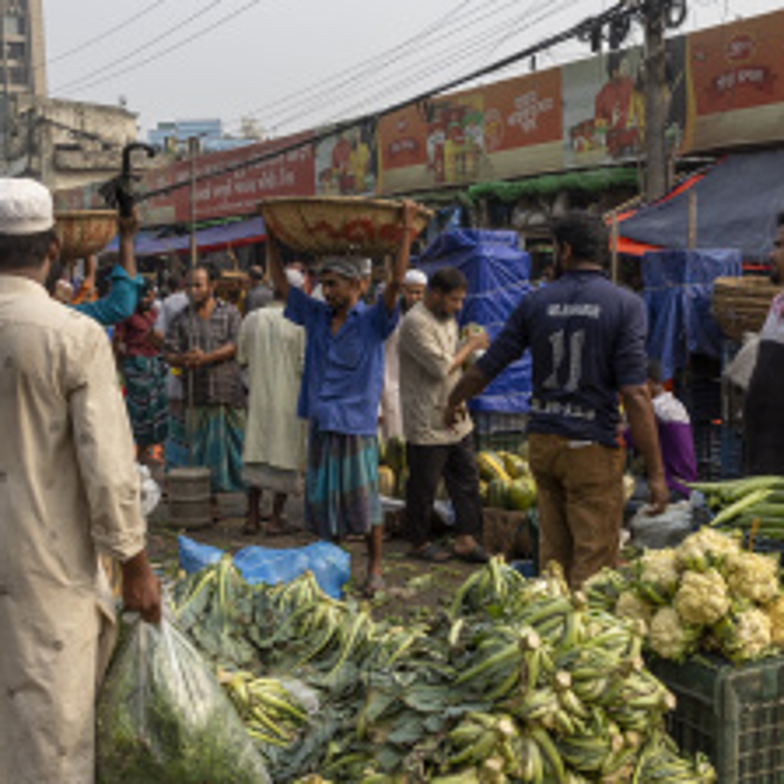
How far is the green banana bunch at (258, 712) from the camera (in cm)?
386.5
